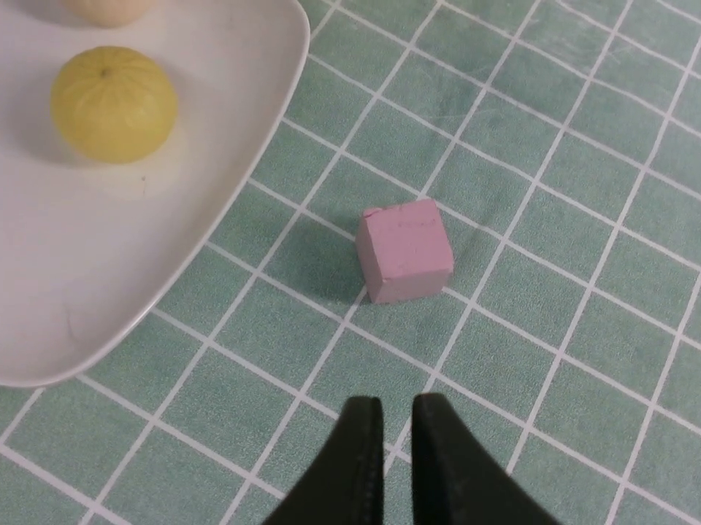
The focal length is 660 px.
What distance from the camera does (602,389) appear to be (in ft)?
1.04

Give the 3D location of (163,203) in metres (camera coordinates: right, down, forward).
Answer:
(-0.090, -0.028, 0.324)

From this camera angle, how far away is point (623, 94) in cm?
38.7

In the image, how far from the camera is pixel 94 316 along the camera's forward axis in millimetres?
297

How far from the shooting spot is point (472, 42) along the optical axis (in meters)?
0.39

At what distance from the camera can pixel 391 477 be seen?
0.29 m

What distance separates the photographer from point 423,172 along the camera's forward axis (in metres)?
0.35

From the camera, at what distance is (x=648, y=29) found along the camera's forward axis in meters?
0.41

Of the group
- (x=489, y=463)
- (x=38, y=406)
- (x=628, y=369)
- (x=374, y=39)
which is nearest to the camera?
(x=489, y=463)

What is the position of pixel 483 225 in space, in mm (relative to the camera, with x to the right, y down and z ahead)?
(70, -19, 346)

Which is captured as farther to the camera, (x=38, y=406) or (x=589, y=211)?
(x=589, y=211)

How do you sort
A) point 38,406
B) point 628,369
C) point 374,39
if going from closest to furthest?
point 38,406 → point 628,369 → point 374,39

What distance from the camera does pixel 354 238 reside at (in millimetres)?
336

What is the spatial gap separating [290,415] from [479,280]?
0.378ft

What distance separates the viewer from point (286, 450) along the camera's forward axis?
291 millimetres

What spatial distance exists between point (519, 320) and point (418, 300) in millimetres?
51

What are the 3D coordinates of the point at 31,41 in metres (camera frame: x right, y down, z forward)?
(-0.166, -0.115, 0.352)

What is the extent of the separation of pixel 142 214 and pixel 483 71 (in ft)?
0.68

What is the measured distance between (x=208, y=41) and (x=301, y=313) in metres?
0.16

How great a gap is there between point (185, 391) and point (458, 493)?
0.23 metres

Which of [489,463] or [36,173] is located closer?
[489,463]

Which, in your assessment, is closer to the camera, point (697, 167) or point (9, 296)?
point (9, 296)

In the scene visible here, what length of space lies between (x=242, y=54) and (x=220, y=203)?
9.4 cm
